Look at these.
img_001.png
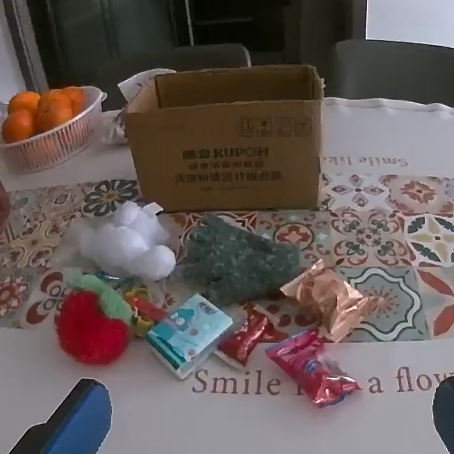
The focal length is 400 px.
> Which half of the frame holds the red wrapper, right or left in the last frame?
right
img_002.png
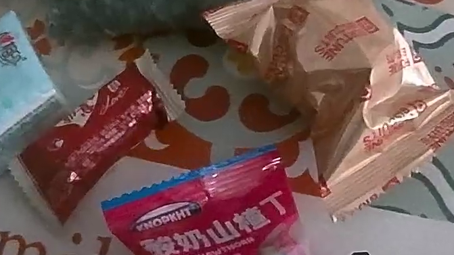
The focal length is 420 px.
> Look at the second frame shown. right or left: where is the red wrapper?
left
